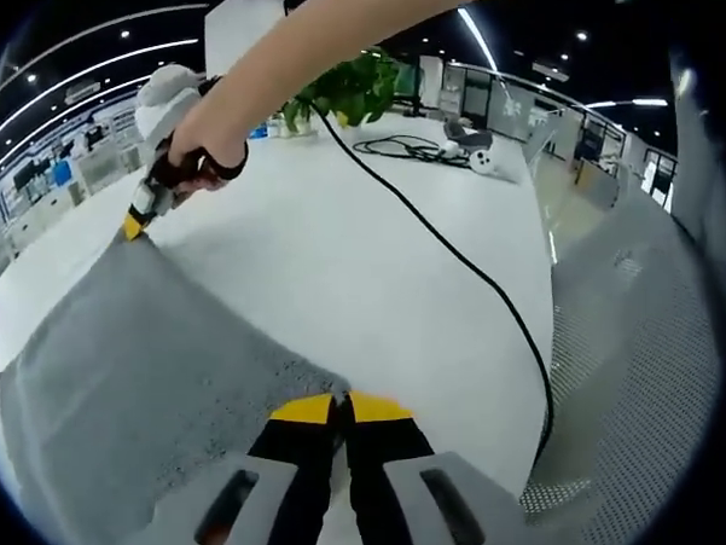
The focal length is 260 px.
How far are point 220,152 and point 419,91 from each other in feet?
6.178

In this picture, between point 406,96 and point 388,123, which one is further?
point 406,96

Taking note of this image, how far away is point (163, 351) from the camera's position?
13.9 cm

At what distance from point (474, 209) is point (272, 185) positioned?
0.325 metres

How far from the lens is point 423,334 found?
18.5 centimetres

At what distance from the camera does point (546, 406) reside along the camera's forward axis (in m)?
0.134

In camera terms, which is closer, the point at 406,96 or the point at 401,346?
the point at 401,346

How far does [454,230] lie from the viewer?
0.306 meters

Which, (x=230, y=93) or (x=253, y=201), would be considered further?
(x=253, y=201)

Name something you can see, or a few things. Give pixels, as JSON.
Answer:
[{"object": "gray towel", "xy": [132, 359]}]

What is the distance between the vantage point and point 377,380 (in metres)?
0.155

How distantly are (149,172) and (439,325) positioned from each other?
294mm

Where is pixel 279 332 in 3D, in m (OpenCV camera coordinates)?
(-0.061, 0.044, 0.177)

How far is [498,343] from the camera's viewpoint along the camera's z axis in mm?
179

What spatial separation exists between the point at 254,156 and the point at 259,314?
0.515 metres

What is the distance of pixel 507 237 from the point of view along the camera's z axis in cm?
30.8

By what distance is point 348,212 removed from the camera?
1.056 feet

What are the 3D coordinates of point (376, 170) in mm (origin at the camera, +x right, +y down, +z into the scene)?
(26, -193, 461)
